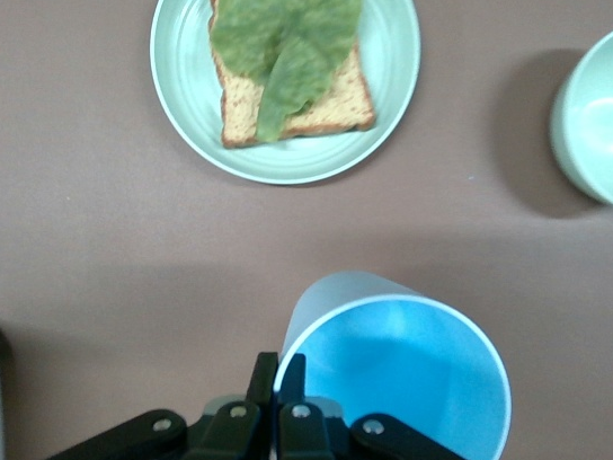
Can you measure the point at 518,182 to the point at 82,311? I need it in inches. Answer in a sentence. My estimate is 14.5 inches.
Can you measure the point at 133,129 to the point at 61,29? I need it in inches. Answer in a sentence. My estimate is 3.8 inches.
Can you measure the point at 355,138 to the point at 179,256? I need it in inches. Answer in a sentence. My estimate is 6.6 inches.
